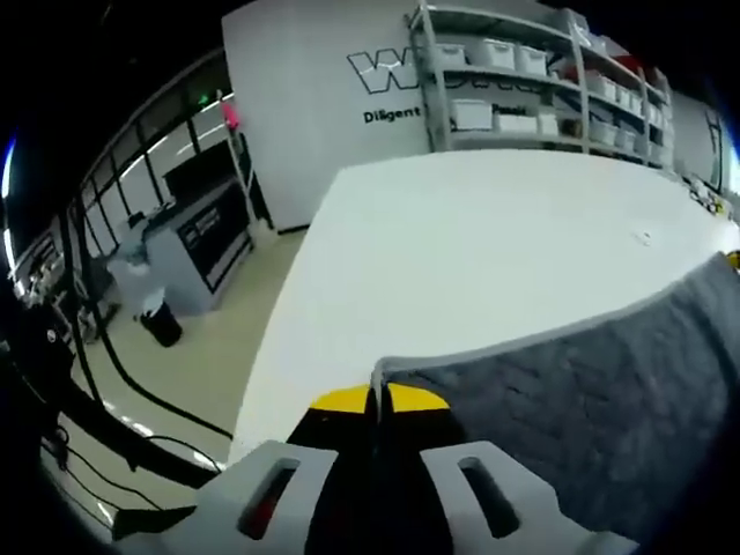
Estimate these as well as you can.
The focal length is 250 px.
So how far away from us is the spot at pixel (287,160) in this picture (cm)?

Roughly 197.7 cm from the viewpoint.

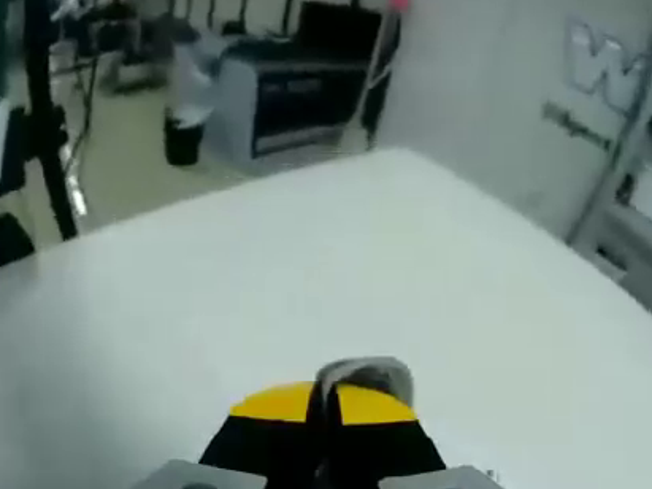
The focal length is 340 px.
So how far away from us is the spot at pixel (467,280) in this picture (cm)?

Roughly 45.3 cm from the viewpoint.

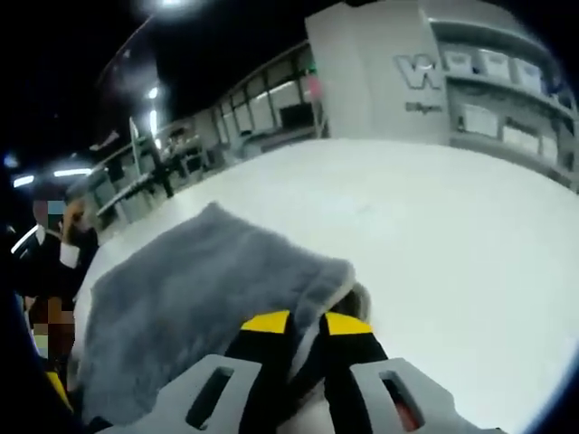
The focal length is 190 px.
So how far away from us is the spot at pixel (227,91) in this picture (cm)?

Roughly 402.4 cm from the viewpoint.

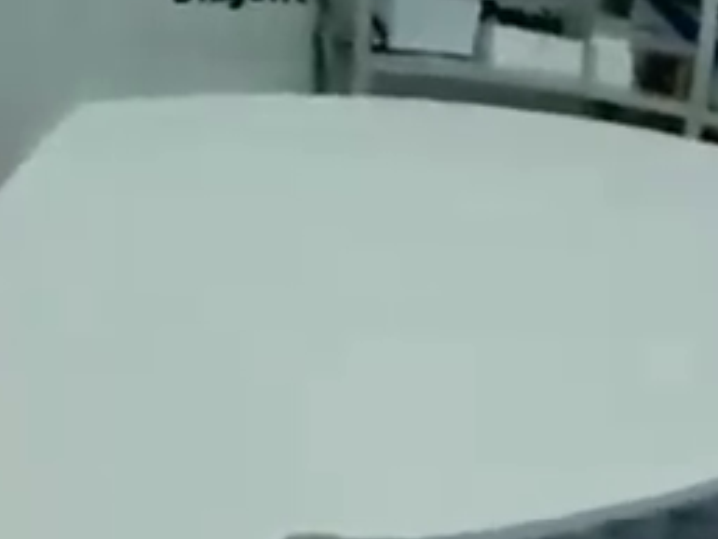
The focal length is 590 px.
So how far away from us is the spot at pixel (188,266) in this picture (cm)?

Roughly 28.2 cm from the viewpoint.

